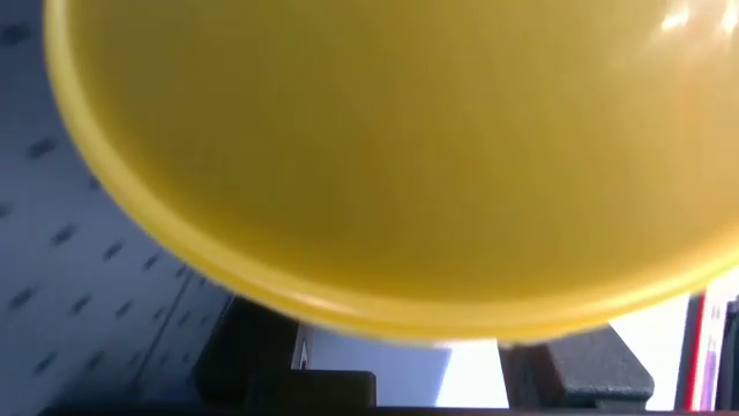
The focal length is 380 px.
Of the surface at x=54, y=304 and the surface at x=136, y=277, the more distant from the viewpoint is the surface at x=136, y=277.
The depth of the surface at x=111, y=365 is 7.3 in.
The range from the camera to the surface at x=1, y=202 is 4.7 in.
